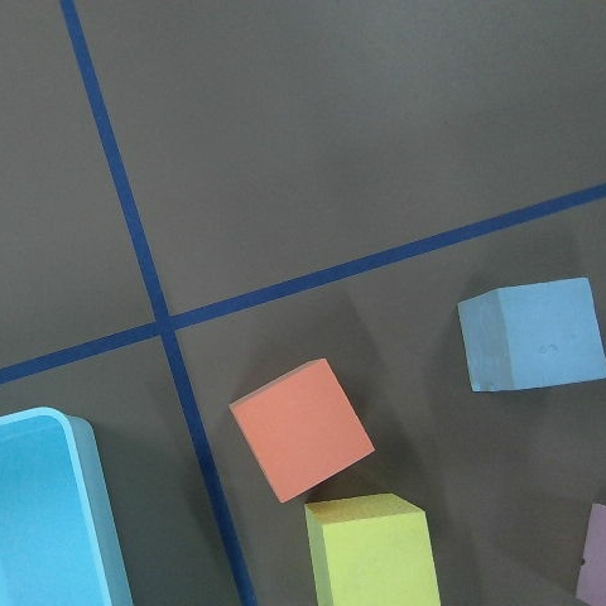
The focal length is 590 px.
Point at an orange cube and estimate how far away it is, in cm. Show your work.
Location: (299, 423)
Edge pixels: (276, 380), (327, 476)
Span in the image = sqrt((327 - 276)^2 + (476 - 380)^2) = 109 px
True span ≈ 6.2 cm
Depth = focal length * true span / span in the image = 590 * 6.2 / 109 = 33.6 cm
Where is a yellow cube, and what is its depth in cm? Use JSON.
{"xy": [370, 542], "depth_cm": 32.7}
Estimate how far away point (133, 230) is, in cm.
40.7
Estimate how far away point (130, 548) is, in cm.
38.2
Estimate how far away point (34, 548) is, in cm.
37.8
